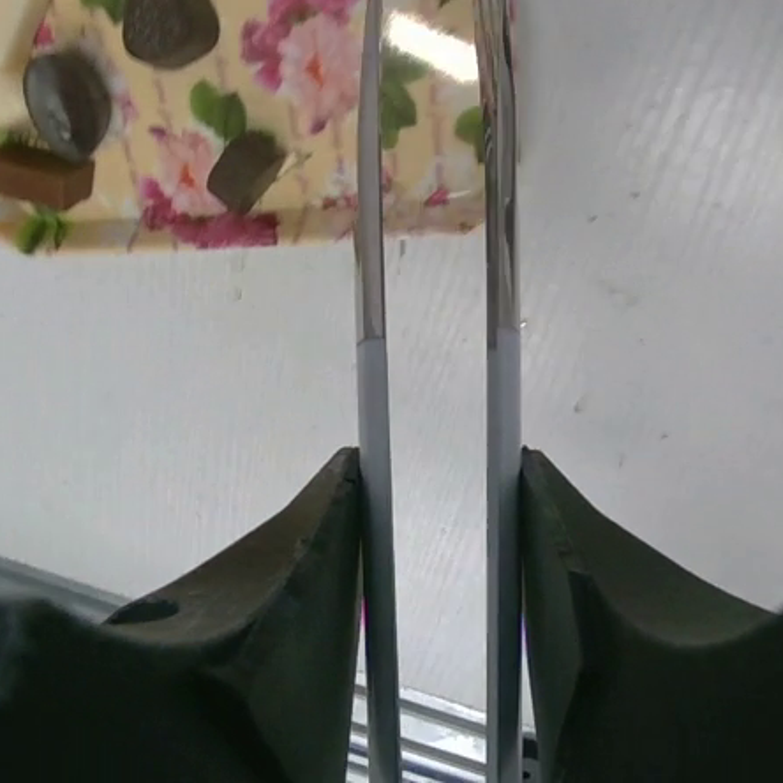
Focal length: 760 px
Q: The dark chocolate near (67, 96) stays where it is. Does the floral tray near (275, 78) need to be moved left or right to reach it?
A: left
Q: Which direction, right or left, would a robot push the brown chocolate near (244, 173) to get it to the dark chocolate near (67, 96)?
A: left
